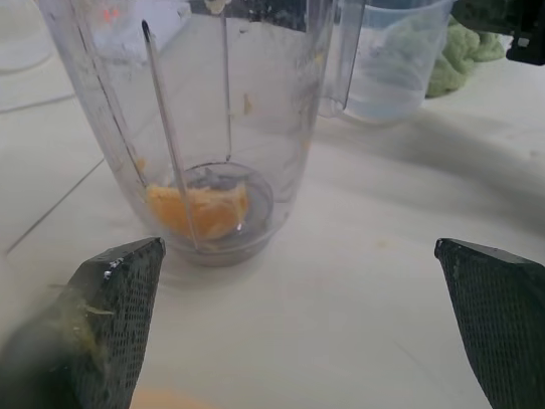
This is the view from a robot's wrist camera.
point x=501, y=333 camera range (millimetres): 74
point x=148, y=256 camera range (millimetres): 89
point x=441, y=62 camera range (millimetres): 403
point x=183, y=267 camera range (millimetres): 237
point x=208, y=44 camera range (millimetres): 128
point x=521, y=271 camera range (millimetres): 72
